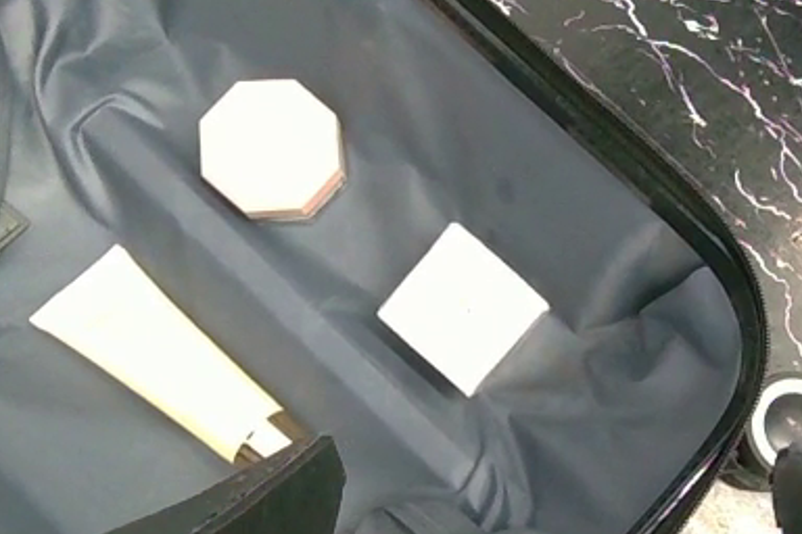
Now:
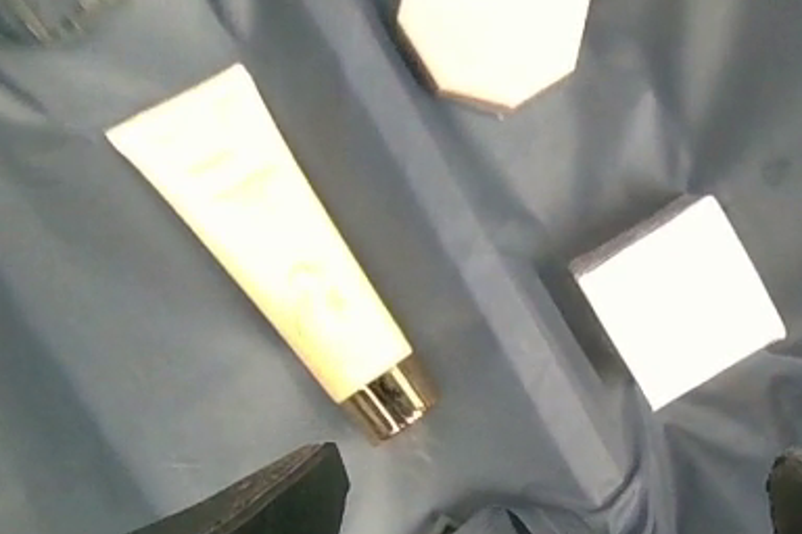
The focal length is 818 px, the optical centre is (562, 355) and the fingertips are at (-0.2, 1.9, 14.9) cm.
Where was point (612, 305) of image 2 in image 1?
[408, 325]
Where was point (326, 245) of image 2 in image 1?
[200, 348]
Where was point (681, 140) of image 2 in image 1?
[446, 195]
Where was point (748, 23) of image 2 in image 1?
[439, 95]
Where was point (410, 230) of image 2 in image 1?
[258, 320]
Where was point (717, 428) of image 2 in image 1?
[547, 404]
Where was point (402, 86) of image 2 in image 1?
[225, 222]
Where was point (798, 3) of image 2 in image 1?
[457, 68]
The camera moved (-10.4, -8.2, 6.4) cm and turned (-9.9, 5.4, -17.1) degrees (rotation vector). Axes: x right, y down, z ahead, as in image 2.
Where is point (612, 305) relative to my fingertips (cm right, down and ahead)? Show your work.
In image 1: (408, 325)
Lens distortion: small
Corrected for the turn = (408, 325) rotated by (9.9, -5.4, 17.1) degrees = (360, 122)
Disparity in x = 360 - 612 = -252 px
Pixels from centre = 360 - 562 = -202 px
Depth = (focal length × move right - pixels from centre × move ahead) / disparity = (818 × (-10.4) - (-202) × 6.4) / (-252) = (-8507.2 - (-1292.8)) / (-252) = -7214.4 / (-252) = 28.6 cm
Right of the camera = (x - centre x) × depth / focal length = (612 - 562) × 28.6 / 818 = 1.7 cm
Down from the camera = (y - centre y) × depth / focal length = (305 - 355) × 28.6 / 818 = -1.7 cm
From the fingertips = (right, down, depth) - fingertips = (1.7, -1.7, 28.6) - (-0.2, 1.9, 14.9) = (1.9, -3.6, 13.7) cm
Would the fingertips close on that exact spot? no
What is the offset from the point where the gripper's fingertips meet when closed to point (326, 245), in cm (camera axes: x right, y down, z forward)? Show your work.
In image 1: (200, 348)
Lens distortion: small
Corrected for the turn = (200, 348) rotated by (9.9, -5.4, 17.1) degrees = (134, 76)
Disparity in x = 134 - 326 = -192 px
Pixels from centre = 134 - 562 = -428 px
Depth = (focal length × move right - pixels from centre × move ahead) / disparity = (818 × (-10.4) - (-428) × 6.4) / (-192) = (-8507.2 - (-2739.2)) / (-192) = -5768 / (-192) = 30.0 cm
Right of the camera = (x - centre x) × depth / focal length = (326 - 562) × 30.0 / 818 = -8.7 cm
Down from the camera = (y - centre y) × depth / focal length = (245 - 355) × 30.0 / 818 = -4.0 cm
From the fingertips = (right, down, depth) - fingertips = (-8.7, -4.0, 30.0) - (-0.2, 1.9, 14.9) = (-8.5, -5.9, 15.1) cm
Would the fingertips close on that exact spot? no
